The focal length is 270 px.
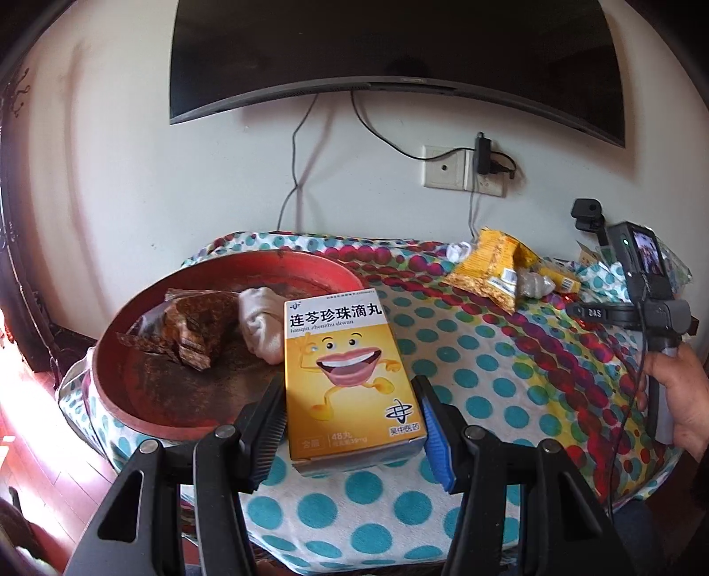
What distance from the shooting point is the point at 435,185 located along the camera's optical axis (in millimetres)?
486

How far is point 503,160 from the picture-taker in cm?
43.1

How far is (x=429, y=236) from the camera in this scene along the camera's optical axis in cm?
55.0

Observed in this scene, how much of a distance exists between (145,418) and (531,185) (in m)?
0.728

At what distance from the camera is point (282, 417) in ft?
0.313

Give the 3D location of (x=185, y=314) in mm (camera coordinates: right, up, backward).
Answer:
(-150, -8, -216)

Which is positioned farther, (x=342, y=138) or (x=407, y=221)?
(x=407, y=221)

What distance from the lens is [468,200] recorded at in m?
0.495

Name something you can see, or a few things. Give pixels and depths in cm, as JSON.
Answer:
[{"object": "medicine box", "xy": [350, 377], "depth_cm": 10.7}]

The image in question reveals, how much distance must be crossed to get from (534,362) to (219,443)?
292 mm

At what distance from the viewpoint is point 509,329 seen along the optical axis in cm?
28.9

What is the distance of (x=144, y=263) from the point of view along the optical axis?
0.696m

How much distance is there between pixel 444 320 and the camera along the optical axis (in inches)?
12.20

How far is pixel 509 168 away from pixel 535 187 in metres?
0.079

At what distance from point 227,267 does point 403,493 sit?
39.0 centimetres

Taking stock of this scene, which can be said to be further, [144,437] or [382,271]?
[382,271]

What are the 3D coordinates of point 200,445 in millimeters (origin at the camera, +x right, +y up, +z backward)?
(-44, -41, -64)
